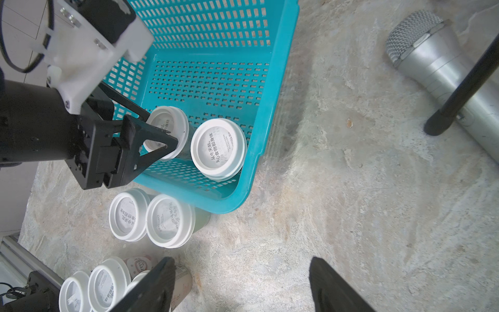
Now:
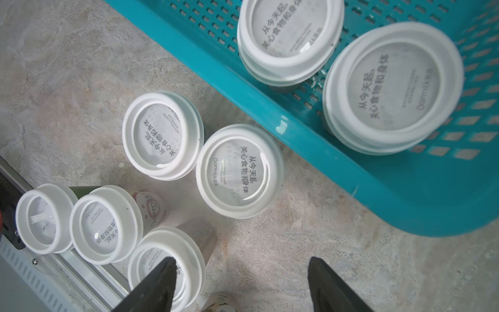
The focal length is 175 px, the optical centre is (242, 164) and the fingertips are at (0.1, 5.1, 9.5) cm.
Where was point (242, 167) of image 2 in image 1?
[170, 214]
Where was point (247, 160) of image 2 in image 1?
[172, 209]
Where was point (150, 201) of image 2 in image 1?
[138, 261]
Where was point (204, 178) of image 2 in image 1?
[151, 229]
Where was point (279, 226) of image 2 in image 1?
[227, 248]
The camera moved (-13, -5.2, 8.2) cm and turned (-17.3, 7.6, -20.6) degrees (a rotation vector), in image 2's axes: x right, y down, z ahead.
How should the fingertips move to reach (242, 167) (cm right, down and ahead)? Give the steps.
Same point in image 1: (170, 214)
Lens distortion: small
With the camera's turn undone = (170, 214) rotated by (17.3, -7.6, 20.6) degrees = (139, 128)
Disparity in x = 139 − 242 = -103 px
Pixels from centre = 139 − 242 = -103 px
Depth = (focal length × move right − pixels from centre × move ahead) / disparity = (175 × (-13) − (-103) × 8.2) / (-103) = (-2275 − (-844.6)) / (-103) = -1430.4 / (-103) = 13.9 cm
Right of the camera = (x − centre x) × depth / focal length = (242 − 242) × 13.9 / 175 = 0.0 cm
Down from the camera = (y − centre y) × depth / focal length = (167 − 164) × 13.9 / 175 = 0.2 cm
Offset = (right, down, depth) − fingertips = (0.0, 0.2, 13.9) − (0.1, 5.1, 9.5) = (-0.1, -4.9, 4.4) cm
Between the fingers? no
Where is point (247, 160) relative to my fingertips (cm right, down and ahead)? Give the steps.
Same point in image 1: (172, 209)
Lens distortion: small
With the camera's turn undone = (172, 209) rotated by (17.3, -7.6, 20.6) degrees = (142, 124)
Disparity in x = 142 − 247 = -105 px
Pixels from centre = 142 − 242 = -100 px
Depth = (focal length × move right − pixels from centre × move ahead) / disparity = (175 × (-13) − (-100) × 8.2) / (-105) = (-2275 − (-820)) / (-105) = -1455 / (-105) = 13.9 cm
Right of the camera = (x − centre x) × depth / focal length = (247 − 242) × 13.9 / 175 = 0.4 cm
Down from the camera = (y − centre y) × depth / focal length = (160 − 164) × 13.9 / 175 = -0.3 cm
Offset = (right, down, depth) − fingertips = (0.4, -0.3, 13.9) − (0.1, 5.1, 9.5) = (0.3, -5.4, 4.4) cm
Between the fingers? no
